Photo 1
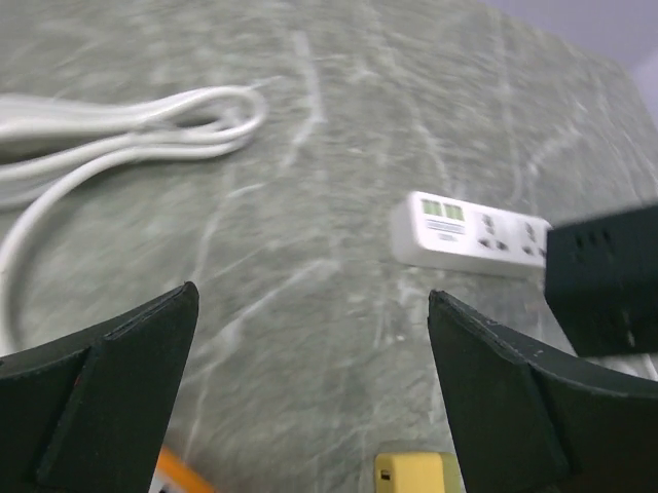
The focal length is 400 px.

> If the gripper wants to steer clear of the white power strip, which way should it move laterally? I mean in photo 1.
Left
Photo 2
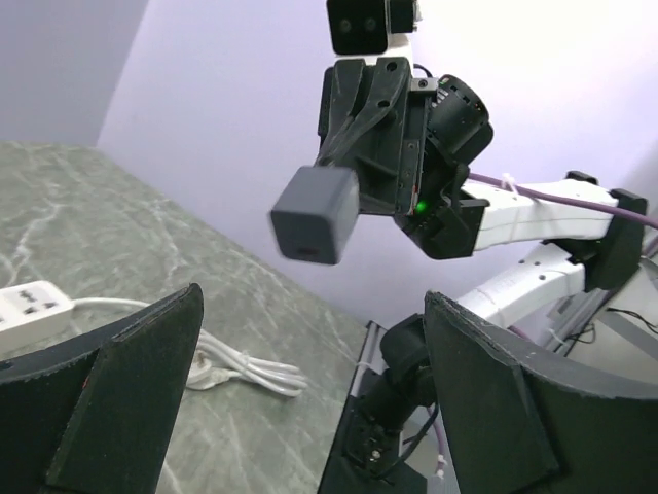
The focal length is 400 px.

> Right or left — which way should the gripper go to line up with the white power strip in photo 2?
Left
